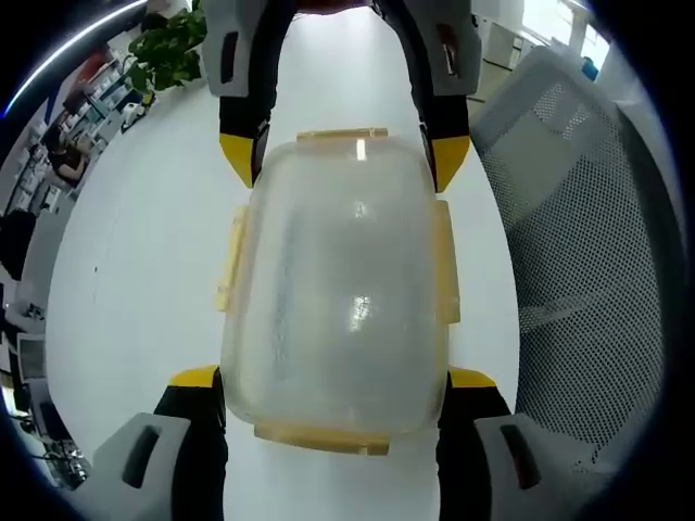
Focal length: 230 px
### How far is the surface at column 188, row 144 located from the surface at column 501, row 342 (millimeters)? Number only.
501

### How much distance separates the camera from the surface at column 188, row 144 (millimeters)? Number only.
293

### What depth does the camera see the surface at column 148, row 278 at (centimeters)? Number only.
21.3

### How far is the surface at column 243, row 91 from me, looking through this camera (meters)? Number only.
0.080

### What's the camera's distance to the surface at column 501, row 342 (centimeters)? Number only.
14.5

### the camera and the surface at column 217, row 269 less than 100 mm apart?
no

